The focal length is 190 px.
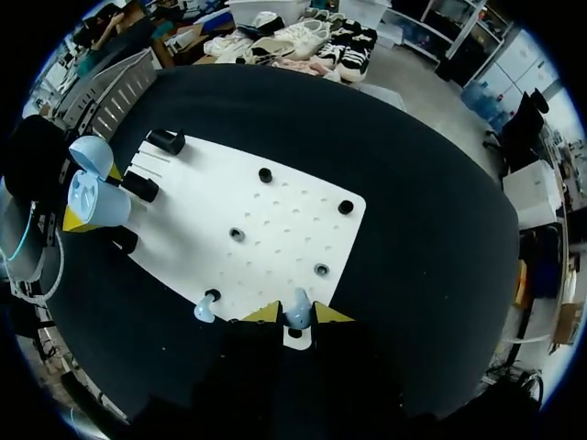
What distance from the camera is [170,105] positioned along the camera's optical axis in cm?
20.7

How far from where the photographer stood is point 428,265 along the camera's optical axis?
180 mm

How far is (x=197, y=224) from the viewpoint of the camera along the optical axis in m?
0.171

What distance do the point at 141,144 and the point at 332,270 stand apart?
0.295 metres

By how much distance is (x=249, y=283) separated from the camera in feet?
0.539

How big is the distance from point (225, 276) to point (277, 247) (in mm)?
55

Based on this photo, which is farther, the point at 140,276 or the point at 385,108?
the point at 385,108

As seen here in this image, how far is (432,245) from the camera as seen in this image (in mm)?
184

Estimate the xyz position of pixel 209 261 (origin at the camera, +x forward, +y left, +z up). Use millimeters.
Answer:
(166, 82, -30)

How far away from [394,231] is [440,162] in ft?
0.456

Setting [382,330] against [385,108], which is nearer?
[382,330]

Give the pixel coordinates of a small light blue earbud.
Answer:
[299,310]

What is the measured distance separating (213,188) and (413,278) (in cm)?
22.9

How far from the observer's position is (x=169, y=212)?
0.564ft

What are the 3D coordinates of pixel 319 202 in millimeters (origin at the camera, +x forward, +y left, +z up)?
(178, -21, 26)

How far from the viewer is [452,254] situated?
184 mm

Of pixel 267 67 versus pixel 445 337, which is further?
pixel 267 67

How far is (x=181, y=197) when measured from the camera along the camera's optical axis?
175 mm
